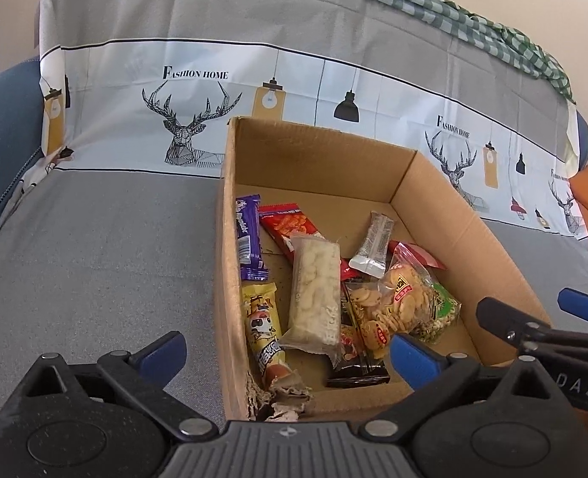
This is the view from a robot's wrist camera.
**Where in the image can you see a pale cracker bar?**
[316, 289]

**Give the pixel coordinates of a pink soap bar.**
not in view

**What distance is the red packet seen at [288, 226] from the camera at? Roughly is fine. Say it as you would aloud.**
thirty-seven centimetres

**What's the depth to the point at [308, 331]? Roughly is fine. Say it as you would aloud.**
twenty-four centimetres

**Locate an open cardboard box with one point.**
[435, 196]

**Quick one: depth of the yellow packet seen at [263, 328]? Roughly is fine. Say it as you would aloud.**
twenty-four centimetres

